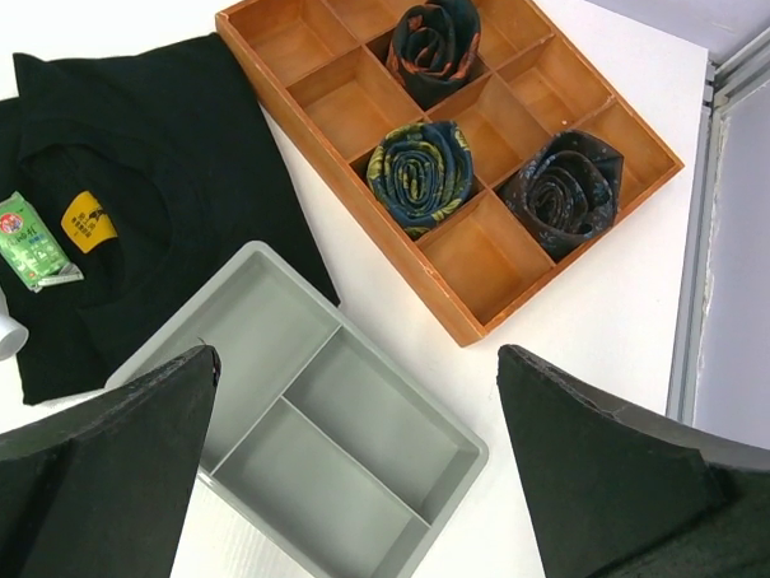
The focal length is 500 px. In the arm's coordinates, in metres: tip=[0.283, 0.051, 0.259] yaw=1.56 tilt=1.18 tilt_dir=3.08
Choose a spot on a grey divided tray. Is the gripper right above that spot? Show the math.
Grey divided tray: pixel (330, 450)
Spot straight below the gripper: (314, 408)
Offset right in the picture ≈ 0.012 m
Offset up in the picture ≈ -0.030 m
Picture right, in the arm's axes = (cos(yaw), sin(yaw)) = (cos(1.56), sin(1.56)) = (0.011, 1.000)
Picture up, in the arm's axes = (-sin(yaw), cos(yaw)) = (-1.000, 0.011)
Move = offset right × picture right + offset up × picture up = 0.012 × (0.011, 1.000) + (-0.030) × (-1.000, 0.011) = (0.030, 0.012) m
New position = tip + move = (0.283, 0.051) + (0.030, 0.012) = (0.313, 0.063) m
Length of the move = √(0.030² + 0.012²) = 0.032 m
Lined up (within 0.02 m)? 0.032 ≥ 0.02, so no
